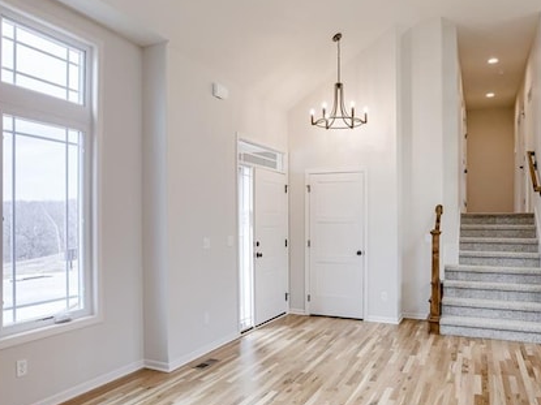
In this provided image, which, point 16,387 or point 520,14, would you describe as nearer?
point 16,387

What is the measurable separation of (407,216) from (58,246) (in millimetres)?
4176

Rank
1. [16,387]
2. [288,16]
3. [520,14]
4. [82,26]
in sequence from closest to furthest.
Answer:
[16,387] < [82,26] < [288,16] < [520,14]

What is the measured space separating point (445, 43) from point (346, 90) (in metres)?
1.56

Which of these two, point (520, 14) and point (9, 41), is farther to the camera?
point (520, 14)

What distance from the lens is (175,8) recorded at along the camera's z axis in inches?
142

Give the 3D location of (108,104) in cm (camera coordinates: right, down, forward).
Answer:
(-136, -83, 370)

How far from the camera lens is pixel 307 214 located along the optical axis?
583 cm

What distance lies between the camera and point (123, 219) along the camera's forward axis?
3.77 meters

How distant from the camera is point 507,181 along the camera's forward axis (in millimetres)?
8895

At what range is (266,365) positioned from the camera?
3.79 m

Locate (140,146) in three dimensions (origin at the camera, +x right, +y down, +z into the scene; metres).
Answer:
(-1.19, -0.51, 3.97)

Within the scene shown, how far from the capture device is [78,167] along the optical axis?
138 inches

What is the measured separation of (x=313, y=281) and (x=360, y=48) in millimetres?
3291

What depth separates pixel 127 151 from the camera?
385cm

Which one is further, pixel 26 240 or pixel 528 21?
pixel 528 21

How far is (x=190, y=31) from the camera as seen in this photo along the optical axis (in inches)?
154

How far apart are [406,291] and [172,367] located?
129 inches

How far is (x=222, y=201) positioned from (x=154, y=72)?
142 centimetres

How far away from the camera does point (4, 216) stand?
2.98 meters

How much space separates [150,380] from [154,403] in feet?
1.57

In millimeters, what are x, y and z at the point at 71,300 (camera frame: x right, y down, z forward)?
(-1567, 786, 3398)

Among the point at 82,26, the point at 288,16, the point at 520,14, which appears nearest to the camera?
the point at 82,26
